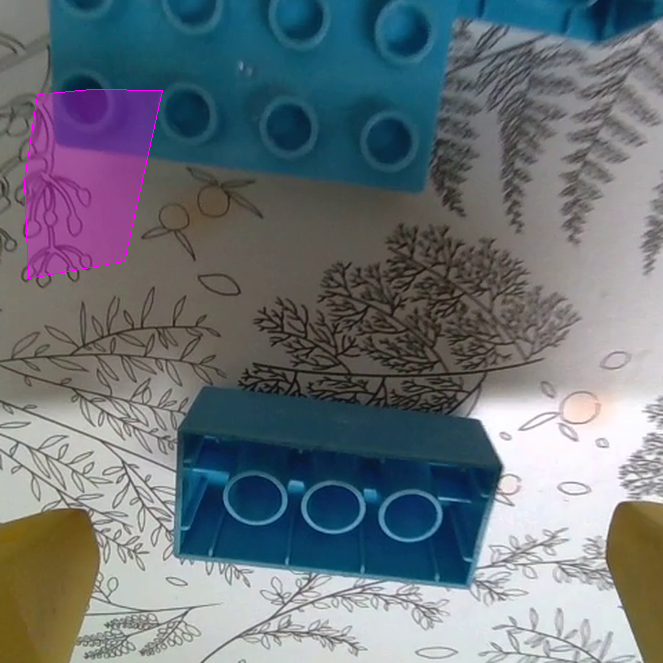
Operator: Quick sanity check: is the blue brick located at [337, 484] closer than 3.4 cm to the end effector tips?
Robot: Yes.
